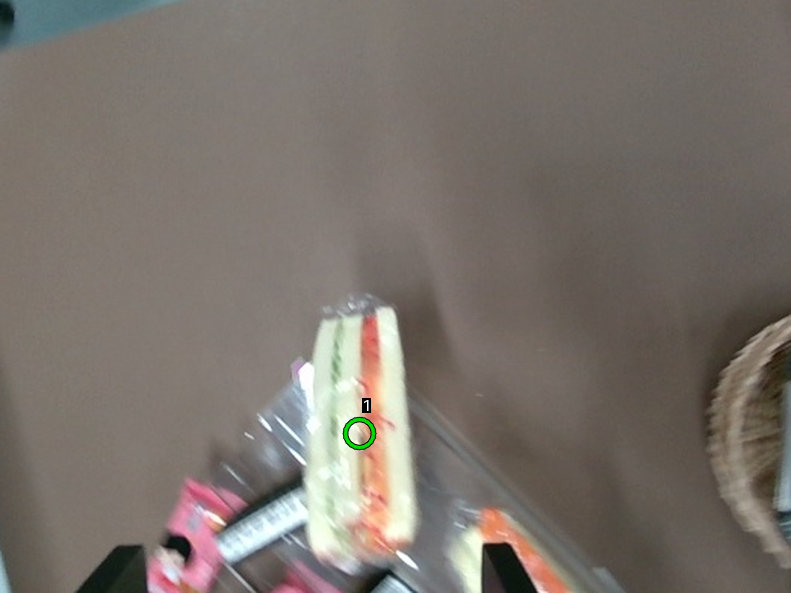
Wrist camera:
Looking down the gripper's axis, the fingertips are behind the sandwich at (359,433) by 5.4 inches.
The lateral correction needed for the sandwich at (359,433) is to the right.
